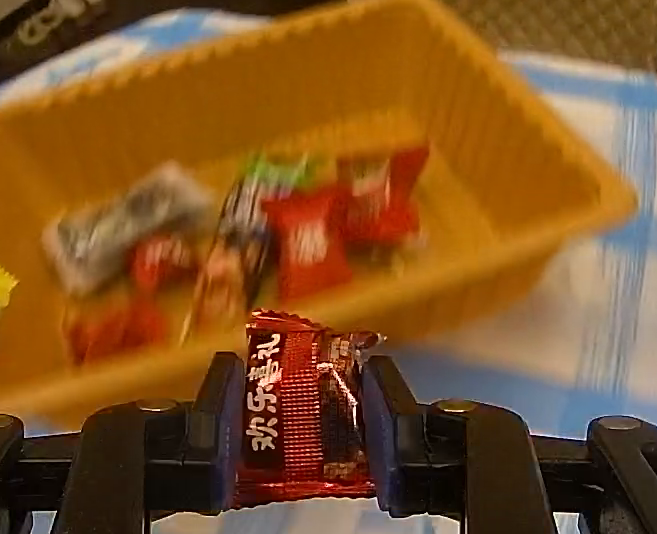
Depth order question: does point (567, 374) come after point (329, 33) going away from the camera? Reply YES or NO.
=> NO
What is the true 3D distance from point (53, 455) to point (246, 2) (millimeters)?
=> 2279
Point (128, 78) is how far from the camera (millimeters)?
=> 384
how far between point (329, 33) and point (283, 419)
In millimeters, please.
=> 311
